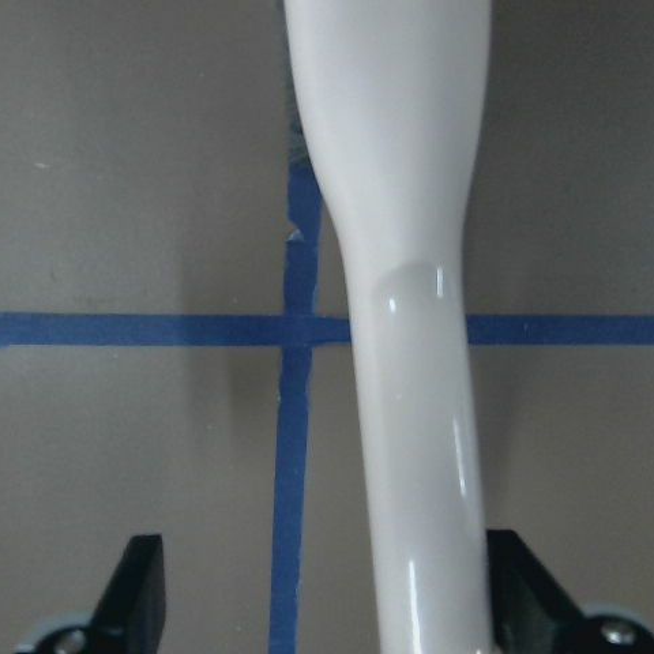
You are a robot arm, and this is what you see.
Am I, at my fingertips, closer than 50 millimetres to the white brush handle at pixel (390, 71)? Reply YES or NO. NO.
